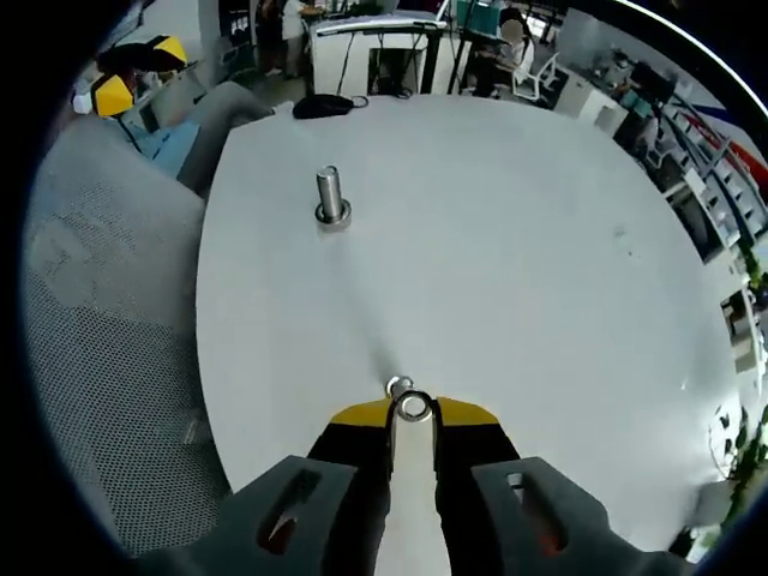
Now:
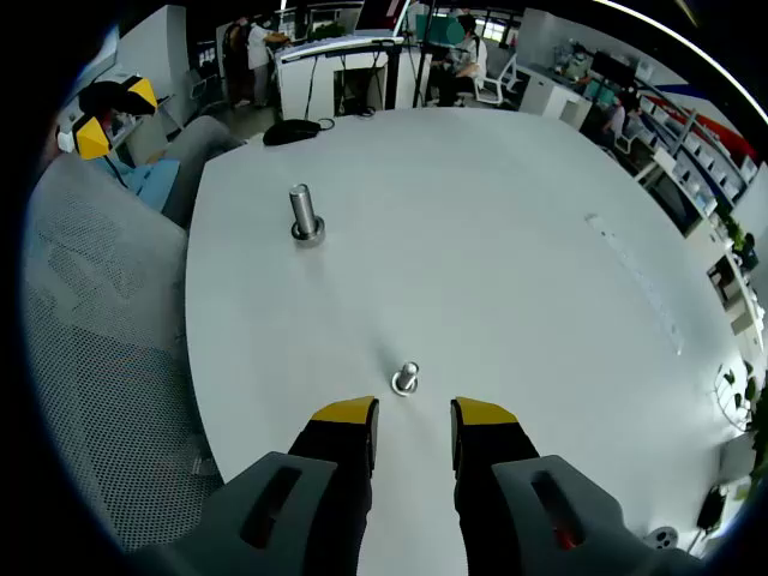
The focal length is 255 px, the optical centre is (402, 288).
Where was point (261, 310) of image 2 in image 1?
[276, 292]
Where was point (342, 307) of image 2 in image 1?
[360, 299]
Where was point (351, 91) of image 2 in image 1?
[386, 70]
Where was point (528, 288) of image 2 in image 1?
[548, 300]
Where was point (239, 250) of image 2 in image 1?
[258, 226]
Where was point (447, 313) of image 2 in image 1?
[465, 317]
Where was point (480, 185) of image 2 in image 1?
[513, 185]
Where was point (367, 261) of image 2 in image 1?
[391, 252]
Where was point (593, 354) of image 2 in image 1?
[600, 376]
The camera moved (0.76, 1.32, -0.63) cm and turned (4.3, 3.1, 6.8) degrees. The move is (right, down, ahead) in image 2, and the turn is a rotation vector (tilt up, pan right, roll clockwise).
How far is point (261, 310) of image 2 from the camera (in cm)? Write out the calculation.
Match in image 1: (276, 292)
Lens distortion: too large to triangulate
Depth: about 21.3 cm
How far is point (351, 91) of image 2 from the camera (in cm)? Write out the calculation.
Match in image 1: (386, 70)
Lens distortion: too large to triangulate
Depth: about 209.4 cm
